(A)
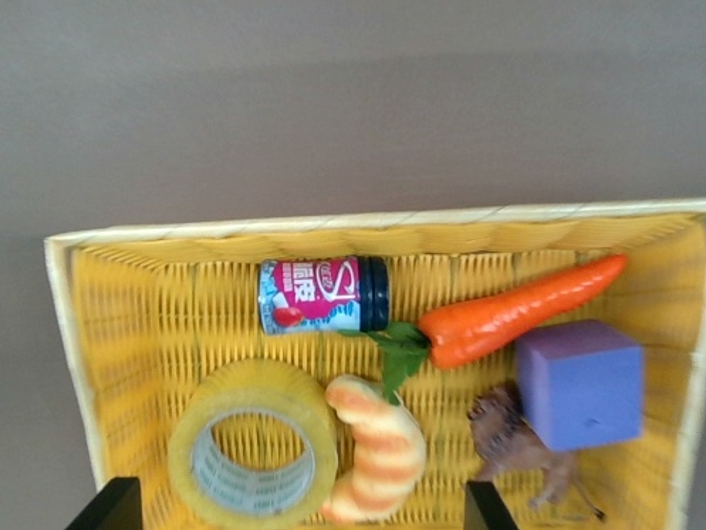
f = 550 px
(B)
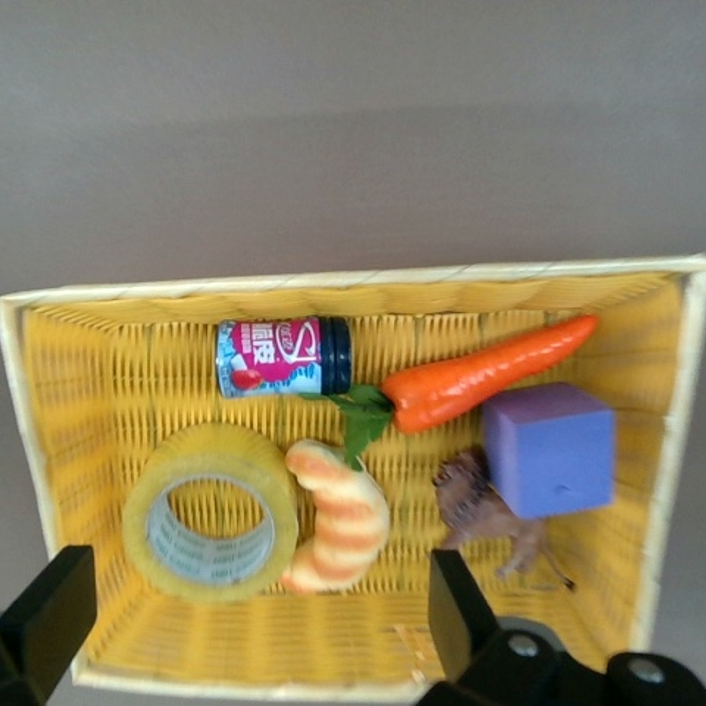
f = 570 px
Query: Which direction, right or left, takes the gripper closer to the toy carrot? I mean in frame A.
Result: Right.
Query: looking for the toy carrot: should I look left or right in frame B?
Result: Right.
